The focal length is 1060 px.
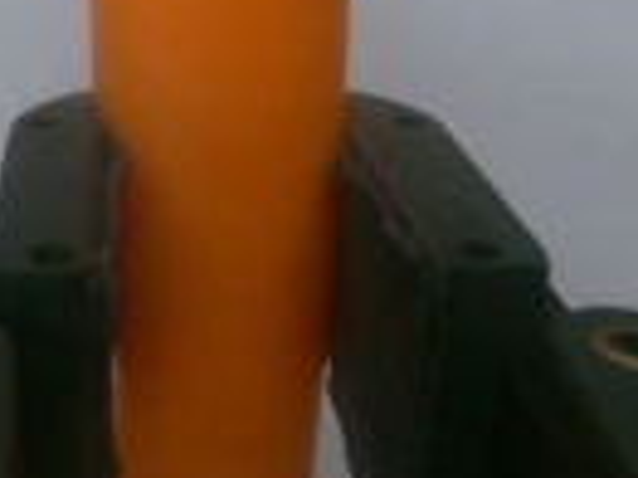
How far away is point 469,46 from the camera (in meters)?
0.223

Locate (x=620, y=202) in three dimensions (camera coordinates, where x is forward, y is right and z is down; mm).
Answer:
(209, 54, -7)

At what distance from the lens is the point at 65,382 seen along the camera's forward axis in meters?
0.074

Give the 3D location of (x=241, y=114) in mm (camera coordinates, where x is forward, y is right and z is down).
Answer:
(85, -6, -10)

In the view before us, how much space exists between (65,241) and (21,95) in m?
0.136

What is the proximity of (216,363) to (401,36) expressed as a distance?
13.9cm

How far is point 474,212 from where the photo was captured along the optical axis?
0.278 feet

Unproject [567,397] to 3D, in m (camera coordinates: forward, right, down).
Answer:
(0.071, 0.015, 0.010)

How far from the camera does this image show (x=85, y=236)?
0.076 metres

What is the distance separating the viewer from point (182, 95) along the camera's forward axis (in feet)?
0.276

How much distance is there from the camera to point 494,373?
79 millimetres

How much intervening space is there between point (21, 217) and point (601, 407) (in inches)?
1.63

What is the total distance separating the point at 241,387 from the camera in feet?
0.321

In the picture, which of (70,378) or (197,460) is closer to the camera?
(70,378)

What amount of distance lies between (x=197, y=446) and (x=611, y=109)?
0.144m

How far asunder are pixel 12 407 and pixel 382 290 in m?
0.033

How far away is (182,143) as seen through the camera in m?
0.087

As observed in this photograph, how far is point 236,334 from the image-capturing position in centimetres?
9.5
